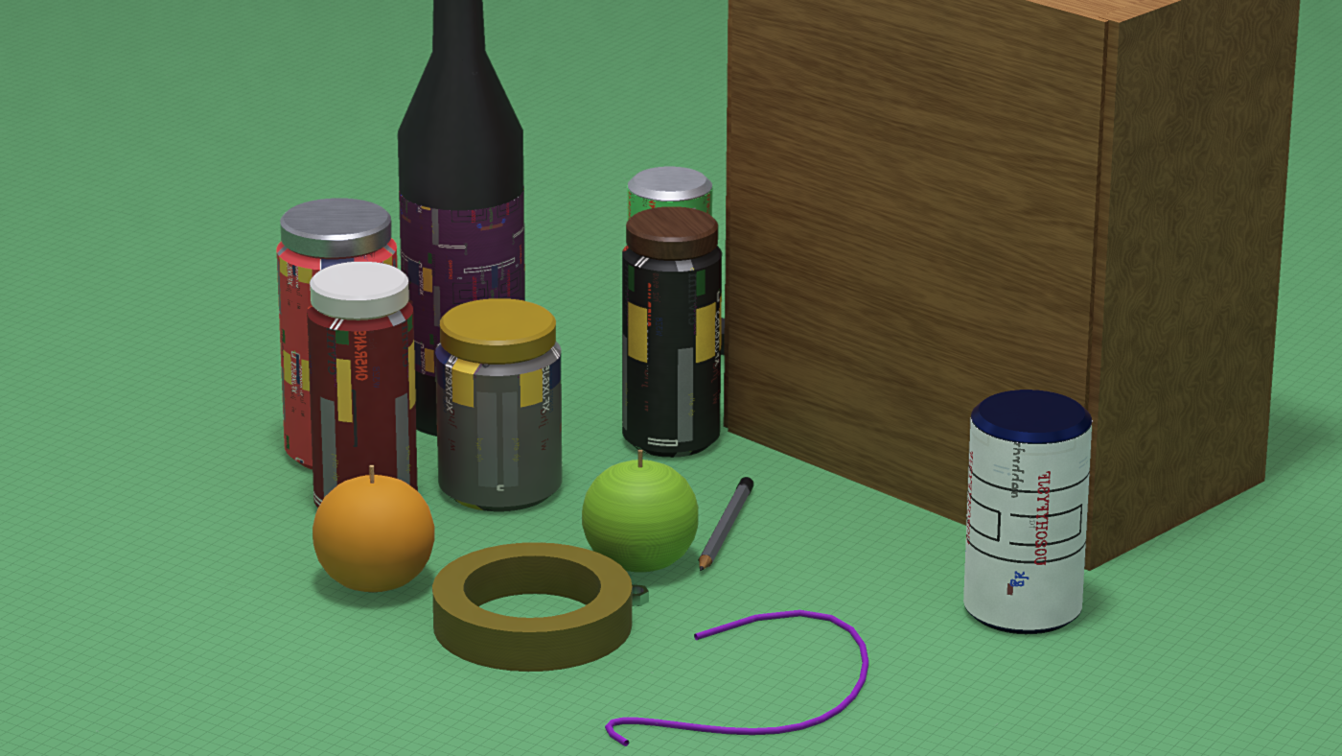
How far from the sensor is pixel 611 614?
2.061m

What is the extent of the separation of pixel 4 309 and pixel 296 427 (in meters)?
0.333

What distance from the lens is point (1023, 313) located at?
2138 mm

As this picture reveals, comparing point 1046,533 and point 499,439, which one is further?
point 499,439

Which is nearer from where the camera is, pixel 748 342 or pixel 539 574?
pixel 539 574

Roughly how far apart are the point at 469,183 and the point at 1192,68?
17.49 inches

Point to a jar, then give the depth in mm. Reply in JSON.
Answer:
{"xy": [671, 331], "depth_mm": 2264}

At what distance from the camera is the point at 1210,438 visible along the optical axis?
7.278 feet

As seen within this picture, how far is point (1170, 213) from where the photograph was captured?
2.122 meters

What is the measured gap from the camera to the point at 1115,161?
2068mm

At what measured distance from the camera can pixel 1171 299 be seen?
2.147 metres

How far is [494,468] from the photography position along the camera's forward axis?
2.215m

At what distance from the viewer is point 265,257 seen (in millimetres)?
2601

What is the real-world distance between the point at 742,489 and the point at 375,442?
0.221 meters

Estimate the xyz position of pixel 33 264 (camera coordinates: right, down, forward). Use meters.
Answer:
(-0.435, -0.078, 2.588)

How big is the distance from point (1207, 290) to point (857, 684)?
1.082 ft

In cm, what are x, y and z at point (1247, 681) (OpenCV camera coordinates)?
(31.1, 16.3, 204.3)
